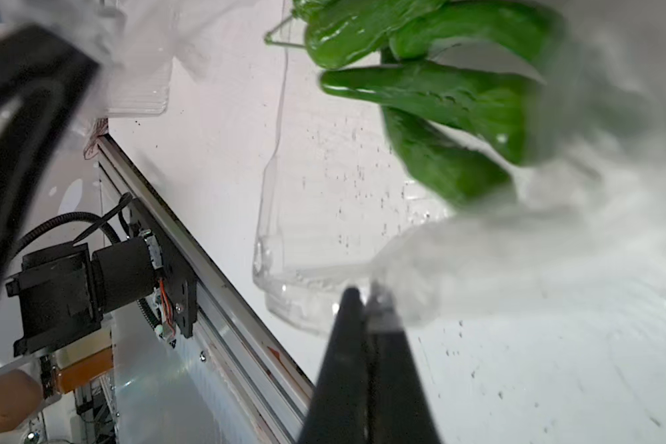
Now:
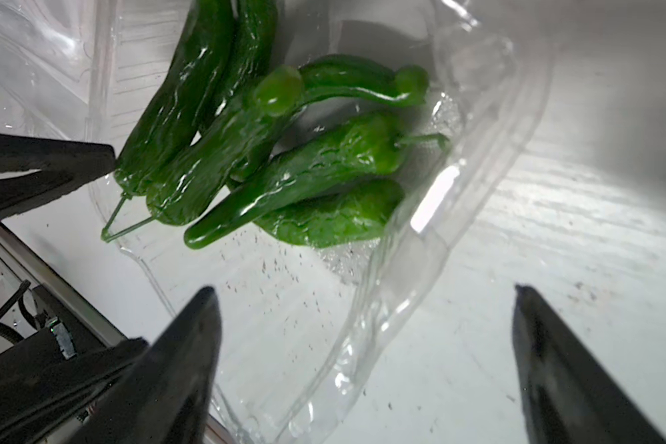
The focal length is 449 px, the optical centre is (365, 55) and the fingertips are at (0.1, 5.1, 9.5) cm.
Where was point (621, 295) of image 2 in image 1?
out of view
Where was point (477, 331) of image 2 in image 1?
[629, 346]
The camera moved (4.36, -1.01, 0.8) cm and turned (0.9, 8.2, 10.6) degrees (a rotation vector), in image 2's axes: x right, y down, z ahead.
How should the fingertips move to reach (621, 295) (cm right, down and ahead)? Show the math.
Same point in image 1: out of view, so can't triangulate
Depth: about 12.0 cm
Right of the camera: about 6.9 cm
Down from the camera: about 6.0 cm
From the fingertips = (right, down, depth) - fingertips = (6.9, 6.0, 12.0) - (0.1, 5.1, 9.5) = (6.8, 0.9, 2.5) cm
Would closing now pinch that exact spot? no
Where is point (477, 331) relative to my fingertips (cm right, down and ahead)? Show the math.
Same point in image 1: (629, 346)
Lens distortion: small
Corrected for the turn = (629, 346) rotated by (-0.9, -8.2, -10.6) degrees = (596, 289)
Disparity in x = 596 - 477 = 119 px
Pixels from centre = 596 - 365 = 231 px
Depth = (focal length * move right - pixels from centre * move ahead) / disparity = (449 * 4.36 - 231 * 0.8) / 119 = (1957.64 - 184.8) / 119 = 1772.84 / 119 = 14.9 cm
Right of the camera: about 3.7 cm
Down from the camera: about 8.5 cm
From the fingertips = (right, down, depth) - fingertips = (3.7, 8.5, 14.9) - (0.1, 5.1, 9.5) = (3.6, 3.4, 5.4) cm
Would closing now pinch that exact spot? no
